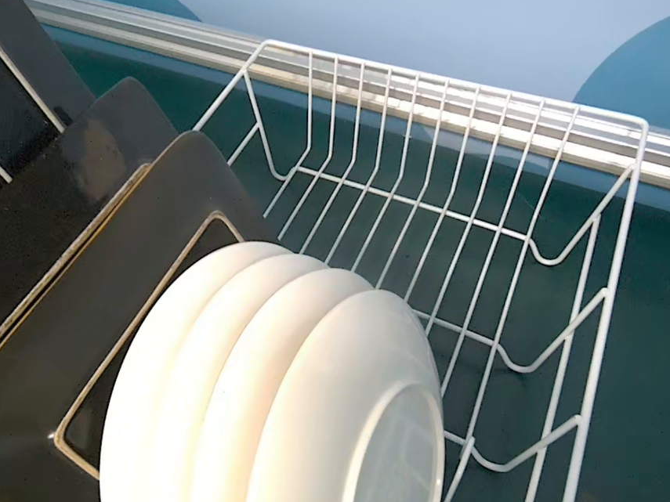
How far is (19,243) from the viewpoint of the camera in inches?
9.67

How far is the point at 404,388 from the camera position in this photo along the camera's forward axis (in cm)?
27.5

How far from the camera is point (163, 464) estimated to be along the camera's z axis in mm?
220

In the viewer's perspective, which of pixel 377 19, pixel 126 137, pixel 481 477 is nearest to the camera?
pixel 126 137

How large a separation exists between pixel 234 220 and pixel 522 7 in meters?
0.330

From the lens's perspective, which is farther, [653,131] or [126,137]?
[653,131]

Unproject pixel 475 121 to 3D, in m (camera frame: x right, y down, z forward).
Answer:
(0.121, -0.106, 0.494)

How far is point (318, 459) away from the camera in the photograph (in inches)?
8.81

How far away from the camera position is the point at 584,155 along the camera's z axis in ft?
1.529

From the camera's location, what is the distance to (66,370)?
21.7cm

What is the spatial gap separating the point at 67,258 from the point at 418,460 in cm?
21.3

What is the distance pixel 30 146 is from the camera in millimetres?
270

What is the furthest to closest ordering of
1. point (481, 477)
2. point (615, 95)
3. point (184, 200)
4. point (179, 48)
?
1. point (179, 48)
2. point (615, 95)
3. point (481, 477)
4. point (184, 200)

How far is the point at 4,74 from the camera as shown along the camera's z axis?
263 mm

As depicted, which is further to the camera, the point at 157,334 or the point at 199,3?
the point at 199,3

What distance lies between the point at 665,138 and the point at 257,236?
1.129 feet

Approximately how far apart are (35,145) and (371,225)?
0.310 m

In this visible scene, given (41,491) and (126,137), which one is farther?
(126,137)

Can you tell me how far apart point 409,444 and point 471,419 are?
140mm

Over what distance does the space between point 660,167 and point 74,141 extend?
43.8 centimetres

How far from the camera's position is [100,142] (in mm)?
284

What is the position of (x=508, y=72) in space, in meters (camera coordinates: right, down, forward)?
(0.156, -0.153, 0.521)

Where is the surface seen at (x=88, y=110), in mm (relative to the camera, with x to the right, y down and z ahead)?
(-138, -73, 284)
